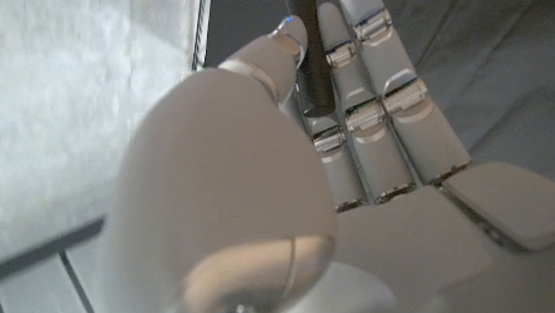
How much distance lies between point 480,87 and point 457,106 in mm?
57

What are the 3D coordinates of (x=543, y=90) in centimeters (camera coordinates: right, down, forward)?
(46.8, -10.7, 43.0)

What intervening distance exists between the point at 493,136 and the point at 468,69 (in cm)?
13.6

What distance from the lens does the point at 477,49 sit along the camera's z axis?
0.491 m

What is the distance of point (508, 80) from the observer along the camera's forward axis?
18.30 inches

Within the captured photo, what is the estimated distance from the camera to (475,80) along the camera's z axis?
50.7cm

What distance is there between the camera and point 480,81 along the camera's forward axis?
50.2cm

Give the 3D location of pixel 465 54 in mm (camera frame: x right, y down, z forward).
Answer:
(379, -189, 507)

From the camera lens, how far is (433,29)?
0.543 meters

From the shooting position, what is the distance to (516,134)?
0.479 metres

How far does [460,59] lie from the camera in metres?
0.518

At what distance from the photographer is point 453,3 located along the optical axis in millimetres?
500

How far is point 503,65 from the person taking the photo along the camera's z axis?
465 millimetres

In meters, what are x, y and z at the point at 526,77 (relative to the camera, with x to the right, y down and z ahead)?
(0.450, -0.130, 0.443)
